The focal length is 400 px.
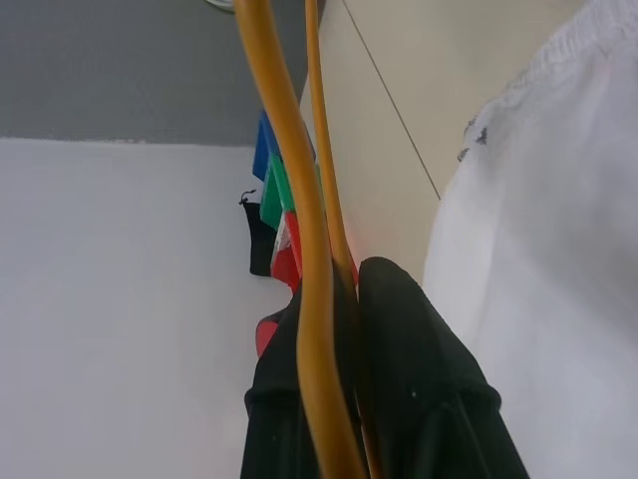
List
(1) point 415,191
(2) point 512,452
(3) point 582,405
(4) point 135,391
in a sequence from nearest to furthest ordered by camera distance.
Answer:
(2) point 512,452
(3) point 582,405
(1) point 415,191
(4) point 135,391

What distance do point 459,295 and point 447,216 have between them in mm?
49

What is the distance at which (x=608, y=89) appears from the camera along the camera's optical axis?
0.173 m

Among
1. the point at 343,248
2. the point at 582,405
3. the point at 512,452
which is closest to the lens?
the point at 512,452

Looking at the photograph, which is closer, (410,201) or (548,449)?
(548,449)

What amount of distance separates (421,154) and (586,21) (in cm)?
16.9

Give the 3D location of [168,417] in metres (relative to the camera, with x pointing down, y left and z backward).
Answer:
(0.239, 0.205, -0.535)

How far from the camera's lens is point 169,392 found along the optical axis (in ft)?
1.826

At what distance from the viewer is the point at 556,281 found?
0.182 meters

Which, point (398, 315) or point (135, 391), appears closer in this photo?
point (398, 315)

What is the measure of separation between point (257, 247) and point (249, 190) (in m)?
0.155

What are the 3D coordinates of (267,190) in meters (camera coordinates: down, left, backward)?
(-0.088, 0.087, -0.663)

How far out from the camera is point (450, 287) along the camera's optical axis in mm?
242

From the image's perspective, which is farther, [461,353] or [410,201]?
[410,201]

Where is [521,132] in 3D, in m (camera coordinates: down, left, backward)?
(-0.057, -0.104, -0.201)

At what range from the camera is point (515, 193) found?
20.0cm

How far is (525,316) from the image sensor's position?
7.75 inches

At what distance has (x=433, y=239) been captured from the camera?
0.252 meters

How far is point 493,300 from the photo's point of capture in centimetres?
21.3

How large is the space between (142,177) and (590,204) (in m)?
0.781

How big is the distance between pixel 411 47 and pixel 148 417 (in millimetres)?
547

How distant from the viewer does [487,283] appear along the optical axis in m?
0.216

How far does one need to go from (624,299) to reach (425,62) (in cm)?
25.6
